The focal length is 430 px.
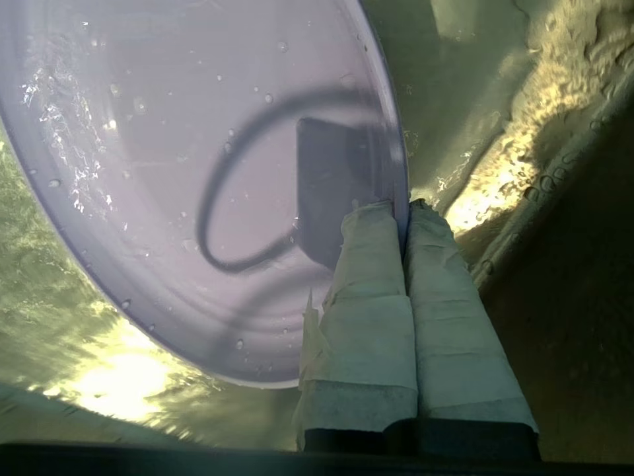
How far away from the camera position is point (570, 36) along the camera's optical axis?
0.682 ft

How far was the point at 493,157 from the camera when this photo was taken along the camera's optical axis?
0.230 metres

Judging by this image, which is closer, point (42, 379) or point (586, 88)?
point (586, 88)

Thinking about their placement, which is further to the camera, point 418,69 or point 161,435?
point 161,435

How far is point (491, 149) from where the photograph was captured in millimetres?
228

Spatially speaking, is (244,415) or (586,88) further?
(244,415)

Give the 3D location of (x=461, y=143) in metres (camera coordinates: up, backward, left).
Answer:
(0.052, -0.228, -0.080)

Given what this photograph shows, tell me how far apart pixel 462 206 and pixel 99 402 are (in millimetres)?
281

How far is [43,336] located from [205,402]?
0.114 m

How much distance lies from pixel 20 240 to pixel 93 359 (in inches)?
3.52

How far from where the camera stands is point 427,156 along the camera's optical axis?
0.232 meters

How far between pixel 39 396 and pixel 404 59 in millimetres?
321

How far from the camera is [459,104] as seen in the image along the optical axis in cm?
21.9

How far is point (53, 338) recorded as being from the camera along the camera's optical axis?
0.296m

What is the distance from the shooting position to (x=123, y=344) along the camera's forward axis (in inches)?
11.62

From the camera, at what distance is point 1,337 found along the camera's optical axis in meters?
0.297

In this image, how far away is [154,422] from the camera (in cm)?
31.6

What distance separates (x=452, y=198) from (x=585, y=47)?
0.104 meters

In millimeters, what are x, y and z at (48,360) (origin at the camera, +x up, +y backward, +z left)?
(-82, -302, 179)

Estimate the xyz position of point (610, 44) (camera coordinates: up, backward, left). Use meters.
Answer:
(0.101, -0.208, -0.154)
